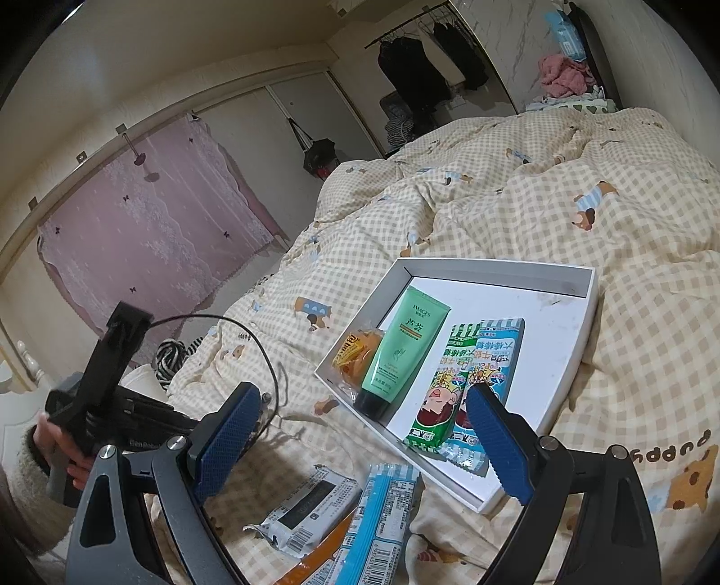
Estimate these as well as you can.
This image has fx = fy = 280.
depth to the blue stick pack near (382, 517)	14 cm
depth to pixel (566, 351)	17 cm
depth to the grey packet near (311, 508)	17 cm
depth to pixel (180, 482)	5 cm
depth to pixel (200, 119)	133 cm
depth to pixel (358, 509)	16 cm
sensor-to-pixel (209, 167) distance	143 cm
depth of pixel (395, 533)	13 cm
